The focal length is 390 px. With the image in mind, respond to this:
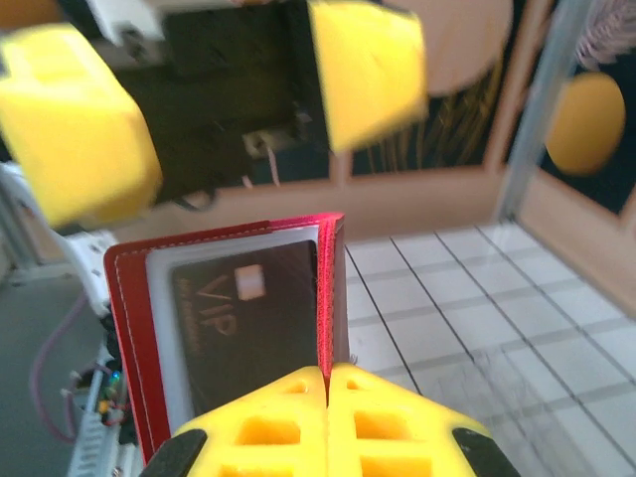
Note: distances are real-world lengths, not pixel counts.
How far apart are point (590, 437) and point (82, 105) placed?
2.005 ft

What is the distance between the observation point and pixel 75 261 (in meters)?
0.43

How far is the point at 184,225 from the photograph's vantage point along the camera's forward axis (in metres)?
0.77

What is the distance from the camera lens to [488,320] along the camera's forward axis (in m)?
0.63

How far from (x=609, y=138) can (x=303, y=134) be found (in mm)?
729

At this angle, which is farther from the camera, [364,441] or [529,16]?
[529,16]

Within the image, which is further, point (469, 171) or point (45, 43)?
point (469, 171)

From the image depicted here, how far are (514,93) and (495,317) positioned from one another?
1.492ft

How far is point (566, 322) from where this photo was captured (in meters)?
0.63

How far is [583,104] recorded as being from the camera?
724 millimetres

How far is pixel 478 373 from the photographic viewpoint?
1.802 ft

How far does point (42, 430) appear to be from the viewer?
0.47 m

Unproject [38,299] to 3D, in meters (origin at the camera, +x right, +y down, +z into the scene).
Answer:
(-0.468, 0.095, 0.651)

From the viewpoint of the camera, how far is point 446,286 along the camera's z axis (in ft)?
2.29

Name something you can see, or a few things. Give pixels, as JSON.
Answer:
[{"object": "card holder", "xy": [126, 338]}]

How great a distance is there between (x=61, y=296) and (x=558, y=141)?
97.8cm

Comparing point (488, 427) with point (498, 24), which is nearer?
point (488, 427)

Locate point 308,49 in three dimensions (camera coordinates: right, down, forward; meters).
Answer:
(-0.004, -0.077, 0.155)
